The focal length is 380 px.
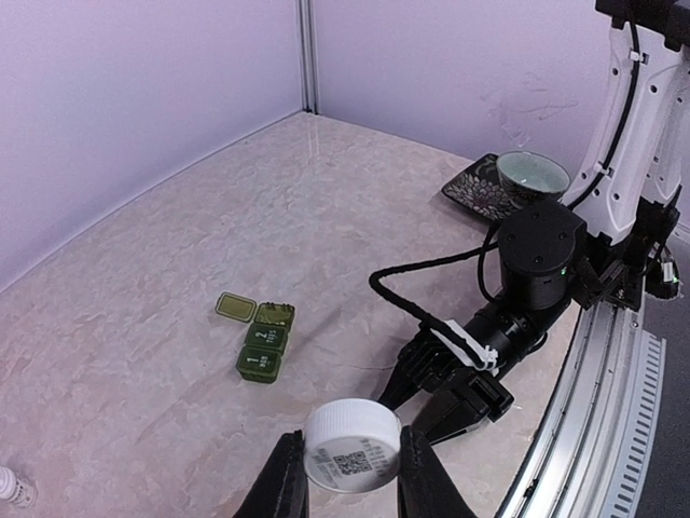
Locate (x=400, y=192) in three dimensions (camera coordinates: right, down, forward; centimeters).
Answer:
(8.7, -10.8, 60.2)

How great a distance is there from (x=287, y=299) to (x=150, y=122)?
46.3 centimetres

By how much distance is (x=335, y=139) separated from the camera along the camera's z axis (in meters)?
0.755

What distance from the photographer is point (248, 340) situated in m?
0.365

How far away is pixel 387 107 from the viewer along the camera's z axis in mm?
830

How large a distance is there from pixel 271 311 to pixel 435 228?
0.865 ft

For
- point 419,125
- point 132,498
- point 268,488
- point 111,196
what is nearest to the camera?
point 268,488

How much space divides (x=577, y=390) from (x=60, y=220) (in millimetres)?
800

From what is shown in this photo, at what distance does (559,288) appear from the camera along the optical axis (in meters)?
0.252

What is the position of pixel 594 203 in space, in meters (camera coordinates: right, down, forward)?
(0.201, -0.046, 0.261)

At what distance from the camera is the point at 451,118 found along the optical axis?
749 mm

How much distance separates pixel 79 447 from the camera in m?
0.288

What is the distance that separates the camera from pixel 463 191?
56.6 cm

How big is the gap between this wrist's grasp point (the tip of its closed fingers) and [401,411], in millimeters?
257

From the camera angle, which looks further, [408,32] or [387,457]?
[408,32]

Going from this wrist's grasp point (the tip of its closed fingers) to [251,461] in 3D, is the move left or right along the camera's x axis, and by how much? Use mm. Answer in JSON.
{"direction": "left", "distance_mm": 84}

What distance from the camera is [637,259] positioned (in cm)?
41.5

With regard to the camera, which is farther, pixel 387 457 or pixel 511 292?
pixel 511 292

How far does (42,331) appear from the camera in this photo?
0.395 meters

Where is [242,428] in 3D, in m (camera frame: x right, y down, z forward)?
(-0.096, 0.156, 0.319)

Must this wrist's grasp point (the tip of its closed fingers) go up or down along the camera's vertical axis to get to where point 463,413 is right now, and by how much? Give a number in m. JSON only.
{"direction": "down", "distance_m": 0.065}

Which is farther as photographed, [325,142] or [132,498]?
[325,142]

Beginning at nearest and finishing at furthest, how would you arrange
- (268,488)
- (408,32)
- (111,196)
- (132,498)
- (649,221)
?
(268,488) → (132,498) → (649,221) → (111,196) → (408,32)

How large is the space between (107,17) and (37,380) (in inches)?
22.03

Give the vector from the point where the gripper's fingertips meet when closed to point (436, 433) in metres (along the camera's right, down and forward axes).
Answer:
(0.068, 0.084, 0.175)

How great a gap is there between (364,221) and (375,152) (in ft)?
0.725
